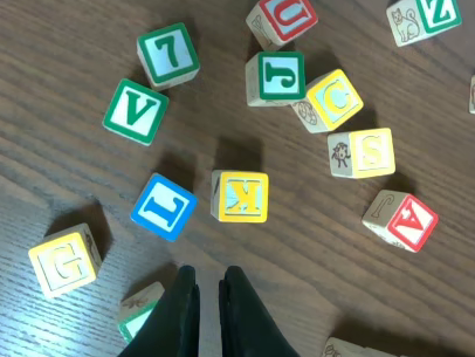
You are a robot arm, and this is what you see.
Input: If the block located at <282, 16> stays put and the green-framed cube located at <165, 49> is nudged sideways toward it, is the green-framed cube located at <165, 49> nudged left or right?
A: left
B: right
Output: B: right
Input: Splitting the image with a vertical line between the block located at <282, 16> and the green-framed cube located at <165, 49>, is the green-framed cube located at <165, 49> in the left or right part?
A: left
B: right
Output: A: left
